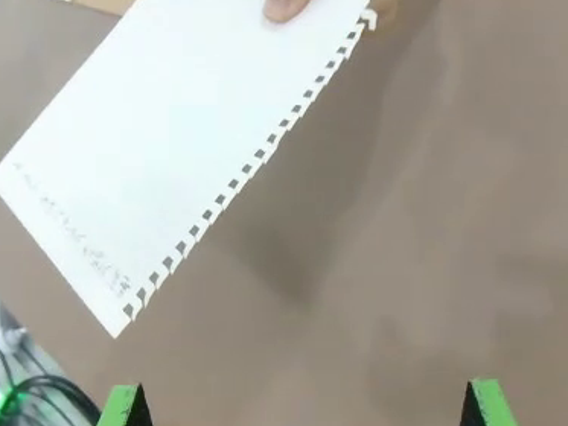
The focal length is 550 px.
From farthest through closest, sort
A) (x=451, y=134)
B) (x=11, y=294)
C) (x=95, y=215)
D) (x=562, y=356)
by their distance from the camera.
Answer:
(x=11, y=294), (x=451, y=134), (x=562, y=356), (x=95, y=215)

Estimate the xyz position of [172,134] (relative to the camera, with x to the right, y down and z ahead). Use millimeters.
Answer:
(-53, -37, 257)

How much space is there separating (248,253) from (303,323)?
7.0 centimetres

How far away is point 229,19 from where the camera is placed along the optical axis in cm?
27.5

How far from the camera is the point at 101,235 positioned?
245 millimetres

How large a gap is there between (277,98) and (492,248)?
182mm

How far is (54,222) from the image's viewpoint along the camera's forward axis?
0.832 ft

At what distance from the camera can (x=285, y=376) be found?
39.0 centimetres

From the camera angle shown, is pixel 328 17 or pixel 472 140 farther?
pixel 472 140

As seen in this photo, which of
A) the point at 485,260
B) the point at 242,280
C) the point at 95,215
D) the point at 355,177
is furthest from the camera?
the point at 242,280

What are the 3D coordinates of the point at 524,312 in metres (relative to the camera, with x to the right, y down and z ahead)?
(0.153, 0.063, 0.325)

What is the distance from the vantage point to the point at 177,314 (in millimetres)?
441

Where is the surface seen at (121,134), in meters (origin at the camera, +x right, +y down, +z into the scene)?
(-0.080, -0.039, 0.263)

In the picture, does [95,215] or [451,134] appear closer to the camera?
[95,215]

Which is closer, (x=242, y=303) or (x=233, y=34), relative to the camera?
(x=233, y=34)

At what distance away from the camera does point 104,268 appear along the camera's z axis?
23.9 cm

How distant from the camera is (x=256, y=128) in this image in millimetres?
247

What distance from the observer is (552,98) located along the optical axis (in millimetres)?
340

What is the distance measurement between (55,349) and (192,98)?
0.350 m

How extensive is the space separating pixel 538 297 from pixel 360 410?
14.3 cm

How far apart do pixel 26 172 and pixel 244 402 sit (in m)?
0.236

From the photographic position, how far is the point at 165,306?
44.7 cm

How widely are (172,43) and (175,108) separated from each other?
4.0cm
